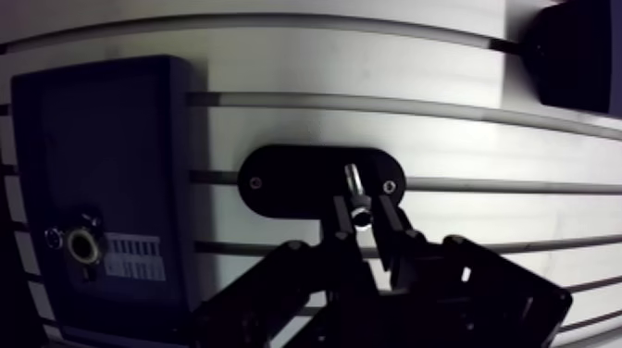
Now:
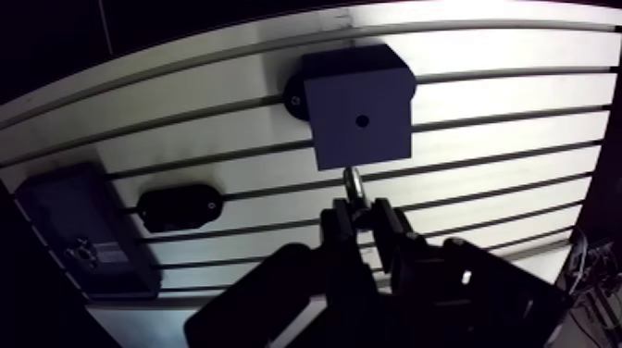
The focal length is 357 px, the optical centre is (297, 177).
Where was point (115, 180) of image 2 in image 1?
[213, 108]
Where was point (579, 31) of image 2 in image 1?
out of view
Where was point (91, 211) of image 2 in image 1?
[136, 160]
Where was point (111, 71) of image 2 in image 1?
out of view
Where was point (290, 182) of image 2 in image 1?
[499, 173]
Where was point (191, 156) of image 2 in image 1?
[382, 92]
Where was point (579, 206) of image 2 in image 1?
out of view
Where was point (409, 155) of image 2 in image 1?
out of view
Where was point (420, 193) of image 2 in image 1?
[603, 220]
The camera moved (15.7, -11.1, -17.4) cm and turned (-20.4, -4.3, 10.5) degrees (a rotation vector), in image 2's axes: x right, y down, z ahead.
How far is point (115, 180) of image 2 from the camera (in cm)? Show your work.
Match in image 1: (213, 108)
Lens distortion: too large to triangulate
Estimated depth ~ 36.5 cm
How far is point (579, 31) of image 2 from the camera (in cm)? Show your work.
Match in image 1: out of view, so can't triangulate
Estimated depth ~ 26.0 cm
